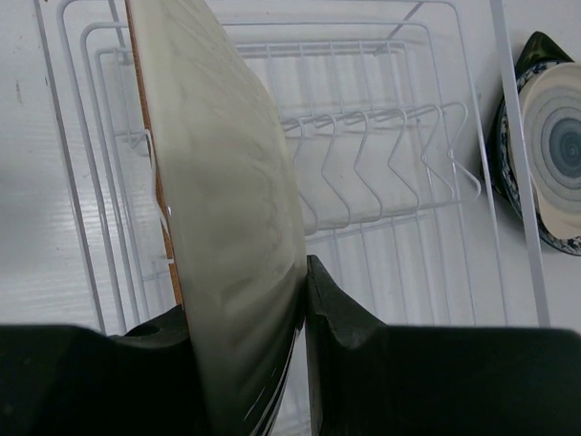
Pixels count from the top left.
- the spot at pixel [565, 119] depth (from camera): 408 millimeters
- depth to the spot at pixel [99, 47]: 294 millimeters
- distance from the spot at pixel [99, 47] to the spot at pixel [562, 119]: 465 millimeters
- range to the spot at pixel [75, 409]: 37 millimeters
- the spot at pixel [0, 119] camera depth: 273 millimeters
